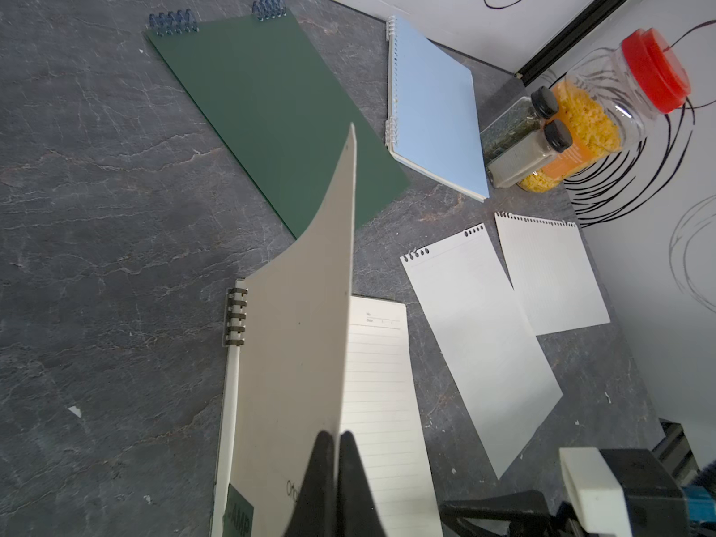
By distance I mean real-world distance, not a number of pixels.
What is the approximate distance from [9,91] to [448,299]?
440 millimetres

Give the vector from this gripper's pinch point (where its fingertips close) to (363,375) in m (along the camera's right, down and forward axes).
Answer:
(0.011, 0.045, 0.194)

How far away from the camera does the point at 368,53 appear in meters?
0.45

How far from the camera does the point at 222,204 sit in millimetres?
266

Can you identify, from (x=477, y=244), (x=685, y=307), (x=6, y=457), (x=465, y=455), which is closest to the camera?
(x=6, y=457)

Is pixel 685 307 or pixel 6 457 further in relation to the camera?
pixel 685 307

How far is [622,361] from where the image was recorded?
55.7 cm

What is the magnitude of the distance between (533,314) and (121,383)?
49.6 centimetres

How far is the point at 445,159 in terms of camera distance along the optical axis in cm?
45.6

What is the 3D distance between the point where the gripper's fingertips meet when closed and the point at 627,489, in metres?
0.17

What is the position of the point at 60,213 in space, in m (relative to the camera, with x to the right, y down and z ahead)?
(-0.216, -0.038, 0.202)

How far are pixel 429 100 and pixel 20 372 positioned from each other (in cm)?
54.2

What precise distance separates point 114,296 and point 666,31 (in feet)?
2.95

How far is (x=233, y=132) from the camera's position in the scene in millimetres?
293

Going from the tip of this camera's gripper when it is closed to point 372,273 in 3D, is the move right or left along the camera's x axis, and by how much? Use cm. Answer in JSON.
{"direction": "right", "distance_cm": 2.2}

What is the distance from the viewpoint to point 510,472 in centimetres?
35.0

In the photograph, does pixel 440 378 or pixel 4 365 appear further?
pixel 440 378

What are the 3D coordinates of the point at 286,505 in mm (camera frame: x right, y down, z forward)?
(-28, 87, 115)

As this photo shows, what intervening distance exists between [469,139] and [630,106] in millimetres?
196

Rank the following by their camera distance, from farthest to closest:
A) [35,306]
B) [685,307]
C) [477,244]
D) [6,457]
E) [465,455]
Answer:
[685,307] > [477,244] > [465,455] > [35,306] > [6,457]

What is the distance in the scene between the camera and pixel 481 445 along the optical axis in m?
0.34

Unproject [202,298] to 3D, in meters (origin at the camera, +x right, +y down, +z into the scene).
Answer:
(-0.127, 0.023, 0.235)

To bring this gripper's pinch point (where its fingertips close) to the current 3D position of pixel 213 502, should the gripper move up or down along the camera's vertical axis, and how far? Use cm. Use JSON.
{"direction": "down", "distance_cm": 10.2}

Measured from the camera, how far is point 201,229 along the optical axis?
0.25m

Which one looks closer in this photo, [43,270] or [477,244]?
[43,270]

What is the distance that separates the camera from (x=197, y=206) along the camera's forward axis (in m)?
0.26

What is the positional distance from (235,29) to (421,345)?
1.282ft
